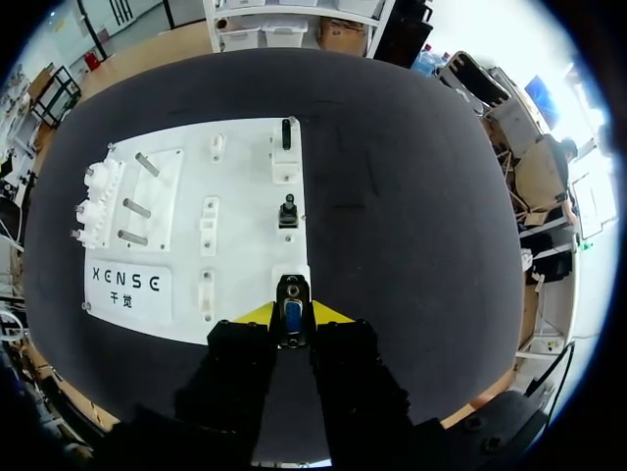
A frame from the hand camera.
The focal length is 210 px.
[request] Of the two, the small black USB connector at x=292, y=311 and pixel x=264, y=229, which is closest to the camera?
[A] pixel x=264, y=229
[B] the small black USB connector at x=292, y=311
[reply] [B] the small black USB connector at x=292, y=311
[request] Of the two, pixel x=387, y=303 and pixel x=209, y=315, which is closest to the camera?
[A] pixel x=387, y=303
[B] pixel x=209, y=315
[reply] [B] pixel x=209, y=315
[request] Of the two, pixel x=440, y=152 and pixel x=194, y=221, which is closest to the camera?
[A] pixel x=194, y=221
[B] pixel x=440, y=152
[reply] [A] pixel x=194, y=221
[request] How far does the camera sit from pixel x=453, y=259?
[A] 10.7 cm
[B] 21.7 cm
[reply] [B] 21.7 cm
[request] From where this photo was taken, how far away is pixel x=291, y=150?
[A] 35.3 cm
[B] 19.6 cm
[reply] [B] 19.6 cm
